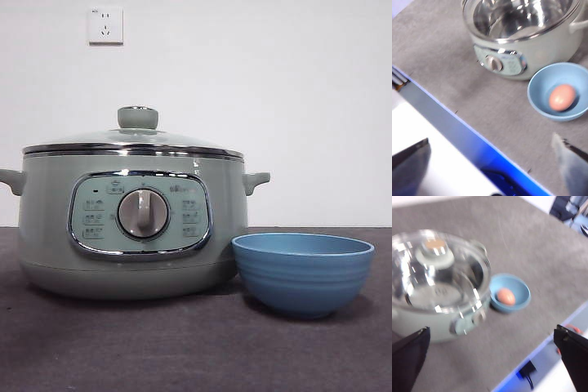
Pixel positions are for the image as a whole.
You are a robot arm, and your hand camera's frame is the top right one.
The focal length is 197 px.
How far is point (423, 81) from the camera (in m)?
0.550
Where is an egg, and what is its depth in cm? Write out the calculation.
Location: (562, 96)
Endpoints: (553, 110), (570, 85)
Apparent size = √((570 − 553)² + (110 − 85)²) = 30 px
Real size ≈ 5.6 cm
Distance = focal length × real size / apparent size = 197 × 5.6 / 30 = 36.8 cm
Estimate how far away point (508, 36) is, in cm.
50.8
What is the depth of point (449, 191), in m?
0.394
